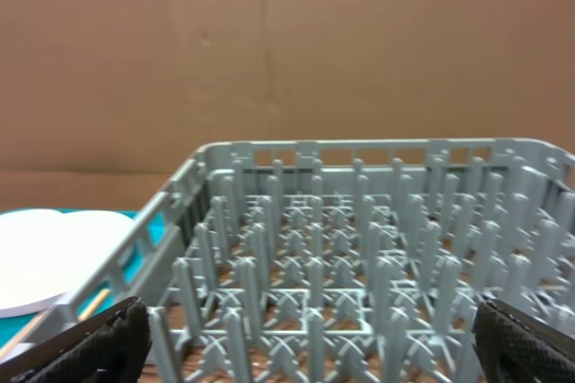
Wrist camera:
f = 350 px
Input: Question for the scene: gripper goes 10 cm ahead in its facing direction — is the dish rack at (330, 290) still beyond it? Yes or no?
Output: yes
Input: Does the dish rack appear on the left or right relative to the tool tip?
Output: right
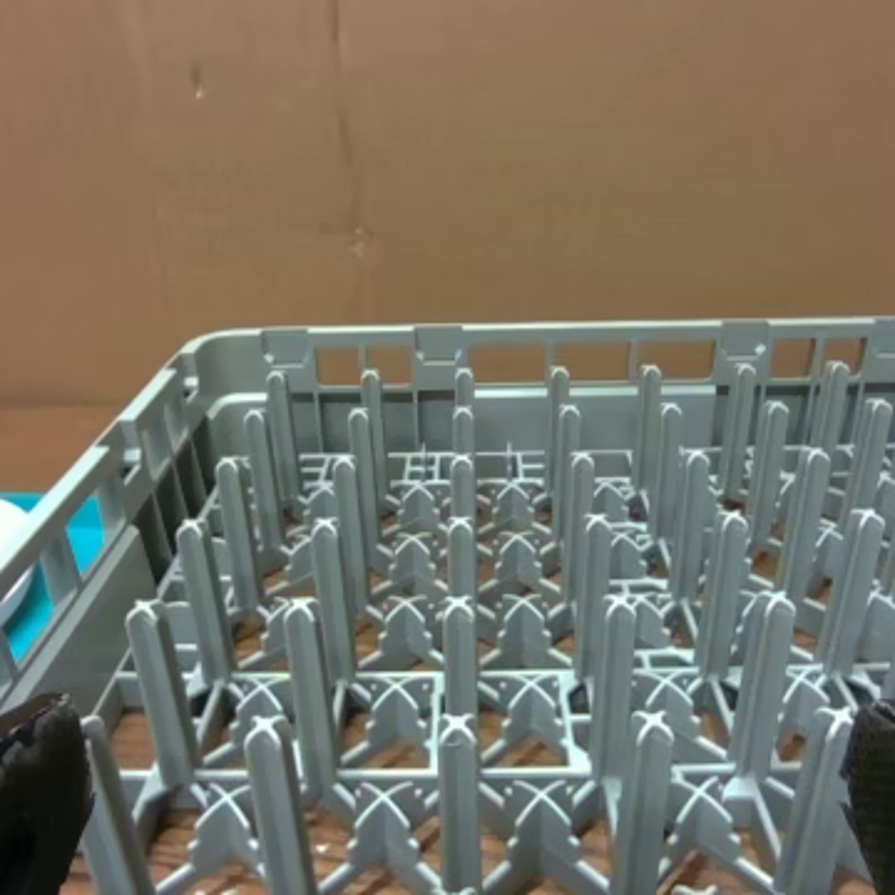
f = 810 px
Input: Question for the scene: gripper goes 90 cm ahead in its facing direction — is the dish rack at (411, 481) still beyond it? Yes or no?
Output: no
Input: Does the dish rack appear on the left or right relative to the tool tip?
Output: left
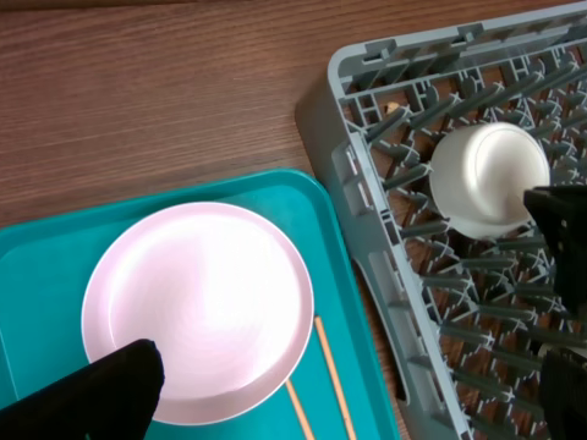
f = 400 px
Input: Question for the scene: gripper goes 64 cm ahead in its facing direction — is the cup at (488, 164) still beyond it? Yes or no?
Output: no
Input: Does the dish rack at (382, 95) appear on the left or right relative to the tool tip?
Output: right
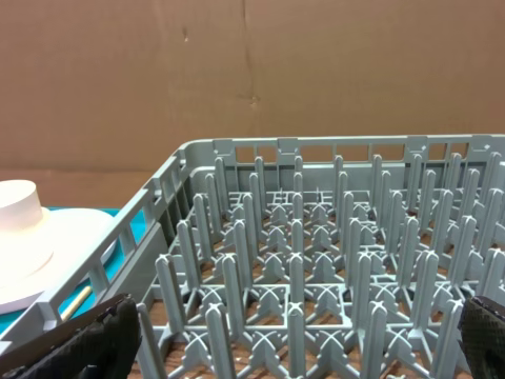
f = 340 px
Input: Question for the scene: gripper goes 15 cm ahead in its facing direction — is the dish rack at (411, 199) still beyond it? Yes or no?
Output: yes
Input: Does the dish rack appear on the left or right relative to the tool tip?
Output: right
